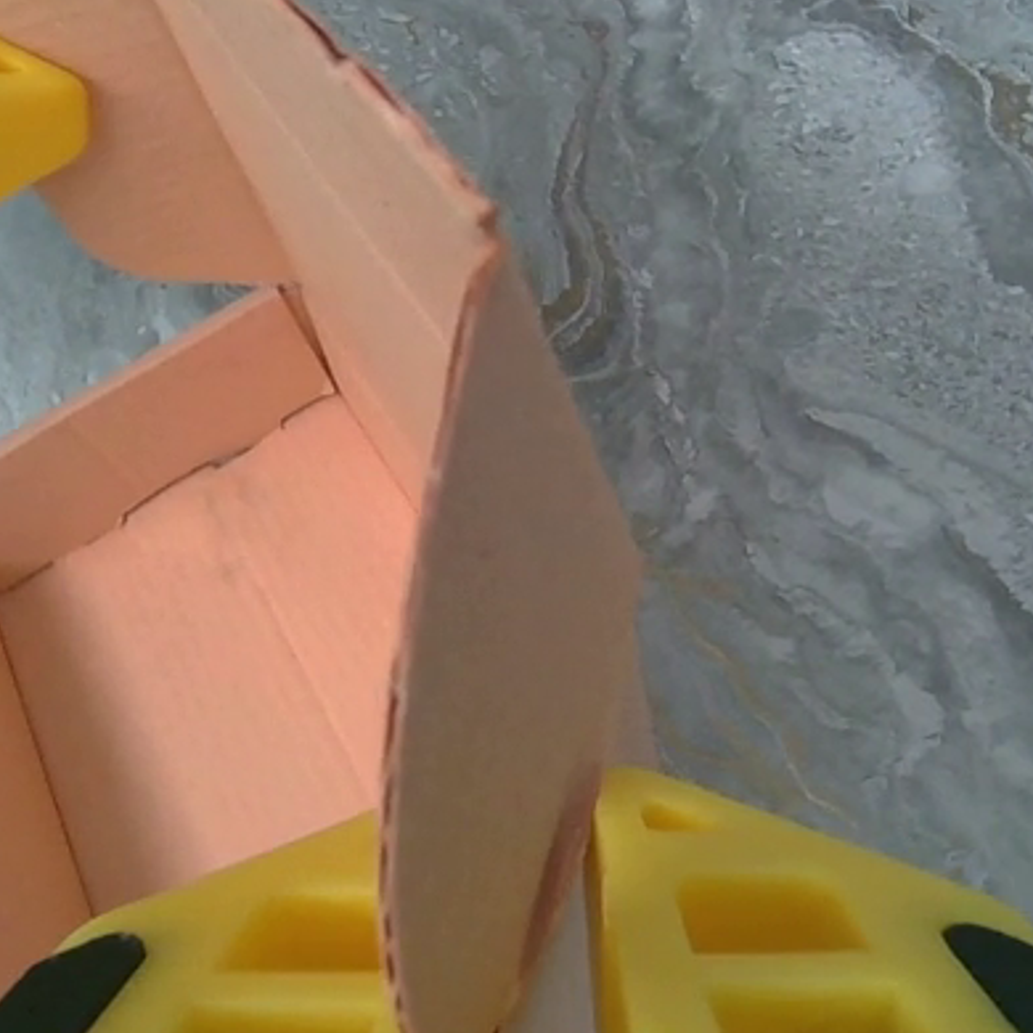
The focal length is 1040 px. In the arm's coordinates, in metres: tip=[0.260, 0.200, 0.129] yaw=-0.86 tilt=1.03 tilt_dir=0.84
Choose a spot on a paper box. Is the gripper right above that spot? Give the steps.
Paper box: pixel (305, 576)
Going straight down, the gripper lands at: (542, 821)
Gap right in the picture ≈ -0.075 m
Gap up in the picture ≈ 0.079 m
Picture right, in the arm's axes = (cos(yaw), sin(yaw)) = (cos(-0.86), sin(-0.86)) = (0.652, -0.758)
Picture up, in the arm's axes = (-sin(yaw), cos(yaw)) = (0.758, 0.652)
Move = gap right · picture right + gap up · picture up = -0.075 · (0.652, -0.758) + 0.079 · (0.758, 0.652) = (0.011, 0.108) m
Goal = tip + move = (0.260, 0.200) + (0.011, 0.108) = (0.271, 0.308) m
Distance to move = √(0.011² + 0.108²) = 0.109 m
Lined up (within 0.02 m)? 0.109 ≥ 0.02, so no
